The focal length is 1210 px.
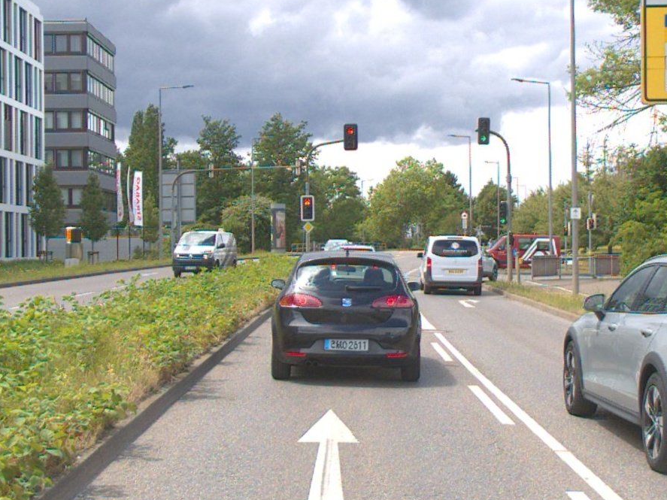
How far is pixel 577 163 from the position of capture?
34.2 metres

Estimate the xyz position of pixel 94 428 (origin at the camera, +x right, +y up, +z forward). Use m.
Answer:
(-1.48, -1.05, 7.55)

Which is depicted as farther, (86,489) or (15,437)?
(86,489)

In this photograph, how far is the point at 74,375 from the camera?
9779mm

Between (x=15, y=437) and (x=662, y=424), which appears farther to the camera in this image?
(x=662, y=424)

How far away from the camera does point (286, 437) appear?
9.82m

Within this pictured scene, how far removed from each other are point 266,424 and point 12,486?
4.52 metres

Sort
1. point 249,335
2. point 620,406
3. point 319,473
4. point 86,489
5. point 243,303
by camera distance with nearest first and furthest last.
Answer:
point 86,489 → point 319,473 → point 620,406 → point 249,335 → point 243,303

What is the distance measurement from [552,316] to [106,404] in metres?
19.4

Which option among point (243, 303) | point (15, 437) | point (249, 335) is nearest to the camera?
point (15, 437)

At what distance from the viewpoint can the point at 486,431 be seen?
33.4 ft

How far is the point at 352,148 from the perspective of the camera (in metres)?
55.7

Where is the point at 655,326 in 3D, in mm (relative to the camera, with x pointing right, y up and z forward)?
(2376, -540, 8915)

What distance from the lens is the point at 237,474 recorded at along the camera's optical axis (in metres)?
8.13

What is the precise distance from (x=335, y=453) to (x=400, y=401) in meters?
3.18

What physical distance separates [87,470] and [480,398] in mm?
5648

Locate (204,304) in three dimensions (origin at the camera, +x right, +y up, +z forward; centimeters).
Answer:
(-189, -77, 1795)

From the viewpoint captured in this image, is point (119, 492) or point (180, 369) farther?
point (180, 369)

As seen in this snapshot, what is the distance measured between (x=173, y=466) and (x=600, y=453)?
3.21m

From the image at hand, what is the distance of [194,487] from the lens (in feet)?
25.1

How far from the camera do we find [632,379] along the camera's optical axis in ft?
30.9

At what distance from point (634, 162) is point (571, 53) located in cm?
1442

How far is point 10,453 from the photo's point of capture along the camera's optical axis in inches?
258
